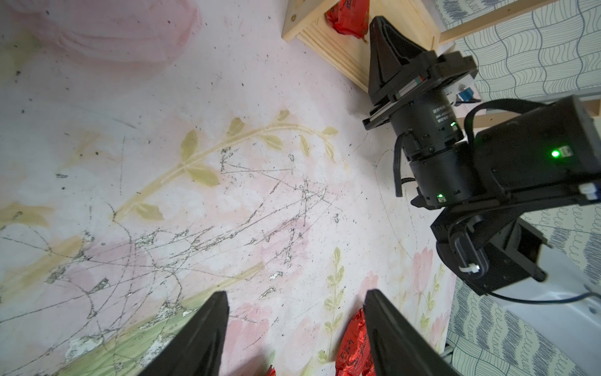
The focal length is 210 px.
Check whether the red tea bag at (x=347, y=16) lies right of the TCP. yes
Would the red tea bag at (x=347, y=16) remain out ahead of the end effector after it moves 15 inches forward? no
